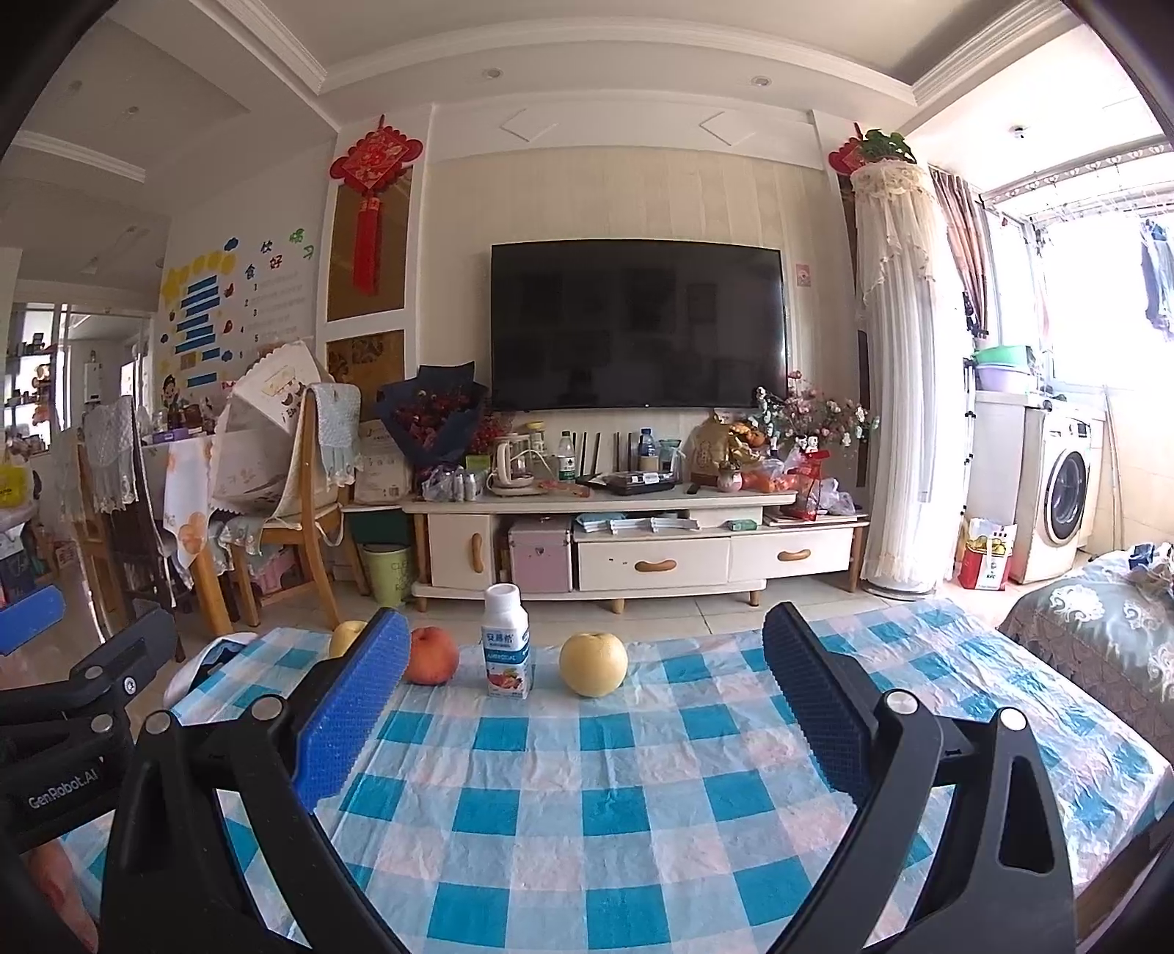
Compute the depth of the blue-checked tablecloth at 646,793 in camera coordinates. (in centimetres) It's 33.5 cm away.
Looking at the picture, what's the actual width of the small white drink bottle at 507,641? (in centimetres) Best guess: 5.5 cm.
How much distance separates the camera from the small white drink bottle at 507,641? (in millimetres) About 475 mm.
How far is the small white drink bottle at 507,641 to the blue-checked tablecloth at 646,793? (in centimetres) approx 22.5 cm
